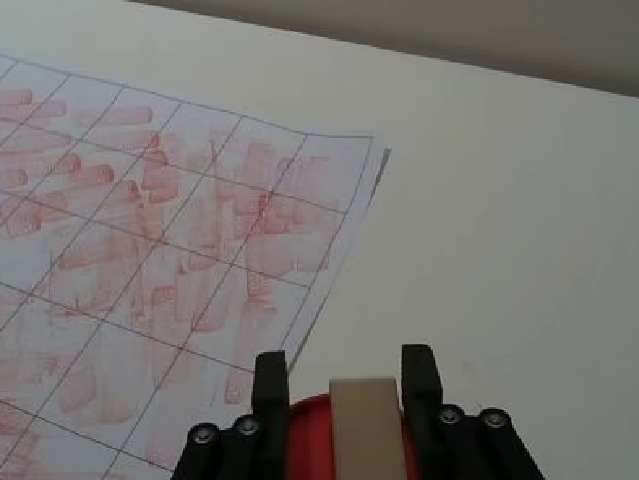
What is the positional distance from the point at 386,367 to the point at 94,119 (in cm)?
18.0

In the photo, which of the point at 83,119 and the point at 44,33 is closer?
the point at 83,119

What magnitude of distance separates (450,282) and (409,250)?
0.020 m

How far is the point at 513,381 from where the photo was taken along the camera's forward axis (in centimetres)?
21.8

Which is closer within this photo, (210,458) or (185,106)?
(210,458)

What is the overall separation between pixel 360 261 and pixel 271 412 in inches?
4.09

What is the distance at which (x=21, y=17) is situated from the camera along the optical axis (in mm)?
347

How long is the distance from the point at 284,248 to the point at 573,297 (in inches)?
4.35

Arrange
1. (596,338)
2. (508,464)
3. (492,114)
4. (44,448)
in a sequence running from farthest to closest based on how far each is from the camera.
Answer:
1. (492,114)
2. (596,338)
3. (44,448)
4. (508,464)

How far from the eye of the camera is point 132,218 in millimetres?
263

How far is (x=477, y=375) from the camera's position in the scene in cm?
21.9

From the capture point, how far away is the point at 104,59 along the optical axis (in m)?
0.324

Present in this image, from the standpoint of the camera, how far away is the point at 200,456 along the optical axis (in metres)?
0.142

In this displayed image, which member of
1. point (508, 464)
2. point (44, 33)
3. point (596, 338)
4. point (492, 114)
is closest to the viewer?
point (508, 464)

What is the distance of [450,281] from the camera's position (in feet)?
0.794

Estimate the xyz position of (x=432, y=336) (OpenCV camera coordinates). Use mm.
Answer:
(40, 34, 229)

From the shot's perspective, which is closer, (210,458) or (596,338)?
(210,458)

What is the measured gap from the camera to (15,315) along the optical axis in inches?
9.29

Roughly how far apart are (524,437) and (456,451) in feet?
0.256

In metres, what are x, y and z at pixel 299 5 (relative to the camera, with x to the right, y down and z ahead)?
(-0.010, -0.122, 0.326)

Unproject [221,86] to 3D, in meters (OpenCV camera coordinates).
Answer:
(-0.048, -0.075, 0.308)

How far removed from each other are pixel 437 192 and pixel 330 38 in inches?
4.69

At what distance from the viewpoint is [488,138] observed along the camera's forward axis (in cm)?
28.1
